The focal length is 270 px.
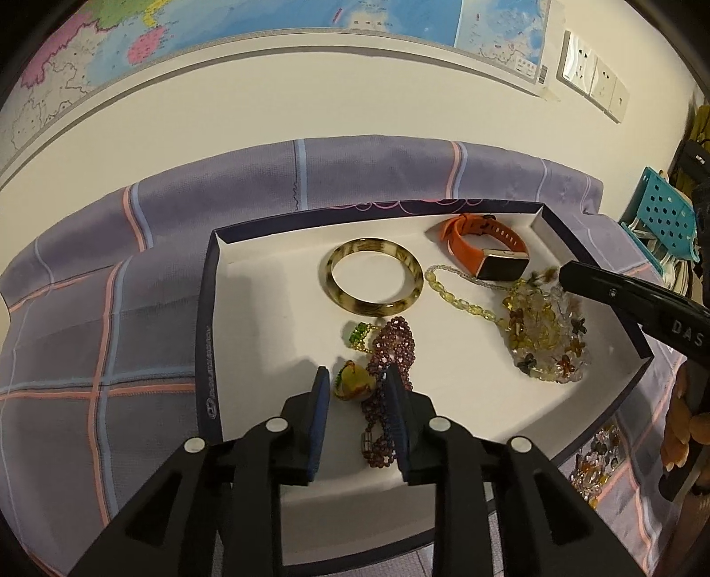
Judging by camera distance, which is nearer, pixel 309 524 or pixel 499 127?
pixel 309 524

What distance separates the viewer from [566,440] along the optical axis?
11.4 cm

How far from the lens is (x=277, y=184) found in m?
0.223

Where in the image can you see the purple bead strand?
(393, 355)

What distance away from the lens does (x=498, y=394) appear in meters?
0.133

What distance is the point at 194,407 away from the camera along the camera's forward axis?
117mm

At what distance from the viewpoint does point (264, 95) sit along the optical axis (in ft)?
0.567

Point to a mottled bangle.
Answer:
[373,278]

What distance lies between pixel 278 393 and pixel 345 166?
0.669ft

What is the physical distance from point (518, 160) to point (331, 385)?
353mm

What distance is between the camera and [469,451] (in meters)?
0.063

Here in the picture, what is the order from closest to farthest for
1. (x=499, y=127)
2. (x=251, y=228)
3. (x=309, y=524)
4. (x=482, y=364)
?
1. (x=309, y=524)
2. (x=482, y=364)
3. (x=251, y=228)
4. (x=499, y=127)

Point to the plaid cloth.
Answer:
(111, 310)

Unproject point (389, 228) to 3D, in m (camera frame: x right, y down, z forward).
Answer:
(0.025, -0.057, 0.192)

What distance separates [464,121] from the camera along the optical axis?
0.780 ft

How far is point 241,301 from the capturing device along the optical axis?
0.158 m

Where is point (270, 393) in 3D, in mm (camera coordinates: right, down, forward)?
(-43, 44, 127)

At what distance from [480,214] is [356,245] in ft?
0.377

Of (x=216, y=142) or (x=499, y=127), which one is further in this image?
(x=499, y=127)

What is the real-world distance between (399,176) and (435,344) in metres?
0.184
